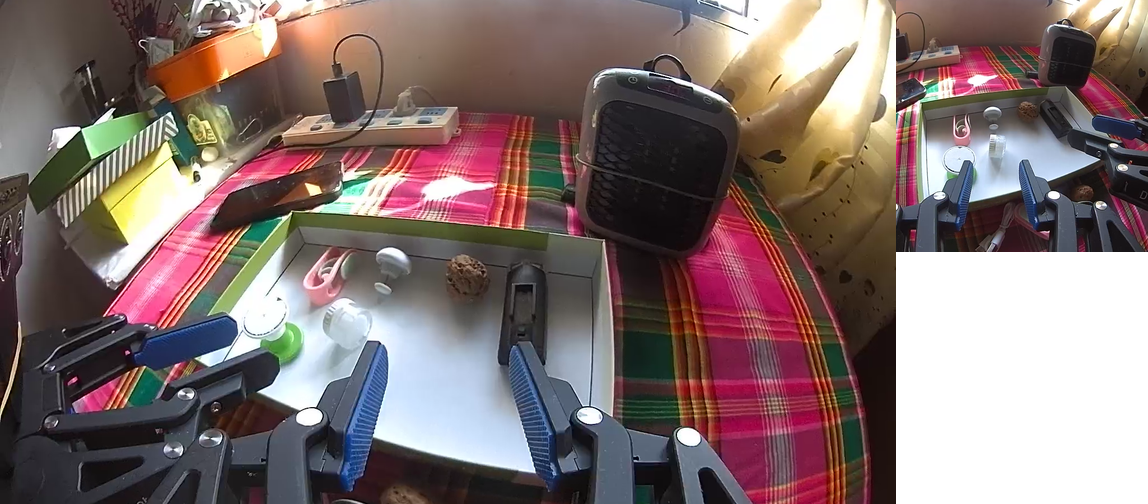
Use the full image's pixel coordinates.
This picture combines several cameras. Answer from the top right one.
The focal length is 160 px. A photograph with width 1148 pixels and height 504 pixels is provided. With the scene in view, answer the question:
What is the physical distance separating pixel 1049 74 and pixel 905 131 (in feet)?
0.903

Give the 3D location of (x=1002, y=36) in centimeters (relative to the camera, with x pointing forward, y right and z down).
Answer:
(48.9, -5.8, -30.6)

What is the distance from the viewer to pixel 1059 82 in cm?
31.8

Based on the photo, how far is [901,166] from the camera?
6.07 inches

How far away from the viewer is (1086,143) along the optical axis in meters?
0.123

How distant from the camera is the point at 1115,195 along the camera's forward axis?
80 millimetres

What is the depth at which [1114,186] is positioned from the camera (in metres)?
0.081

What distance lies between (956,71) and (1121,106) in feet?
1.357

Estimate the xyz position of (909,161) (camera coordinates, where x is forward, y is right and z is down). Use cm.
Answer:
(16.2, -13.9, 4.6)

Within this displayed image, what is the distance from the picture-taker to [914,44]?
38.4 cm

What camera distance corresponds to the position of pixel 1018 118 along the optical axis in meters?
0.249

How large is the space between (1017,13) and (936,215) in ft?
1.873

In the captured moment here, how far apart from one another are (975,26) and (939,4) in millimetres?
146

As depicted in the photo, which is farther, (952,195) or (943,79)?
(943,79)

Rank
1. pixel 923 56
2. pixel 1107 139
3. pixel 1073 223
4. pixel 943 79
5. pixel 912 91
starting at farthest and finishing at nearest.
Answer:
pixel 923 56 → pixel 943 79 → pixel 912 91 → pixel 1107 139 → pixel 1073 223

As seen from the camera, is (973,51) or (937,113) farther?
(973,51)

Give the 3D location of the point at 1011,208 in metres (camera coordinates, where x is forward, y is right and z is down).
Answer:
(0.143, -0.008, 0.080)

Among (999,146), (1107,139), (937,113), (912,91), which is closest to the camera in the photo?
(1107,139)

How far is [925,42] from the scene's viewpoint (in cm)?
39.9

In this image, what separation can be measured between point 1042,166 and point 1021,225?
78 millimetres

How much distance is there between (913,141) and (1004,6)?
0.484 metres

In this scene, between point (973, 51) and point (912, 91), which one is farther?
point (973, 51)

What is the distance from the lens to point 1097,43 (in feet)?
1.895
